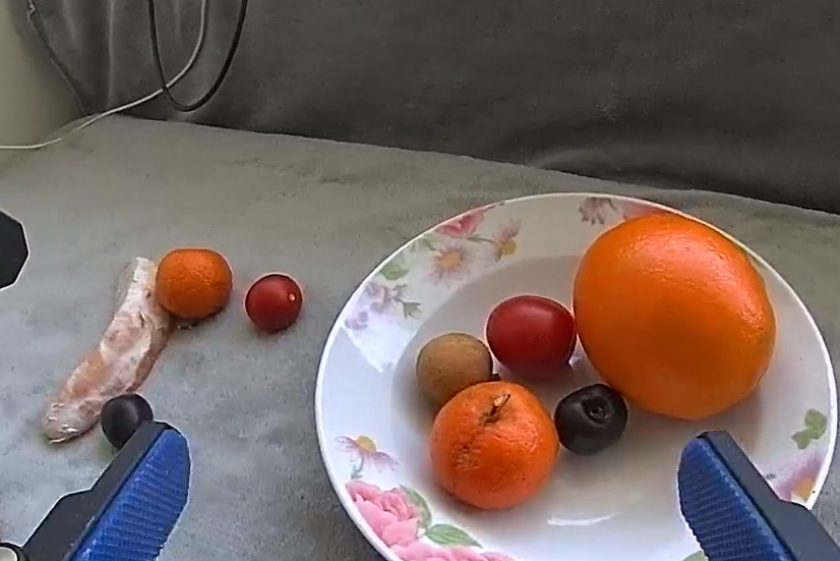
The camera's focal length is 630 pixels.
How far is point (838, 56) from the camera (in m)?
0.245
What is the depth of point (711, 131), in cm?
30.3
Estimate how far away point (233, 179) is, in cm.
36.5
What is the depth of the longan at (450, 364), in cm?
22.3
